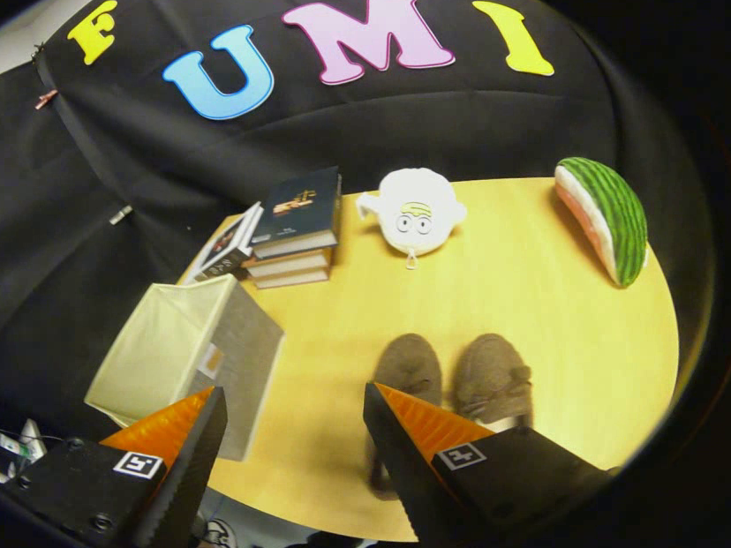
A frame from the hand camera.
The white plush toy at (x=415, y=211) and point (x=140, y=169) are 100 centimeters apart.
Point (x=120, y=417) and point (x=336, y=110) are 88 centimeters apart.
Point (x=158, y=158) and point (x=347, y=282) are 85 centimeters apart.
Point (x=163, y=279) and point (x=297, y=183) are 85 centimeters apart.
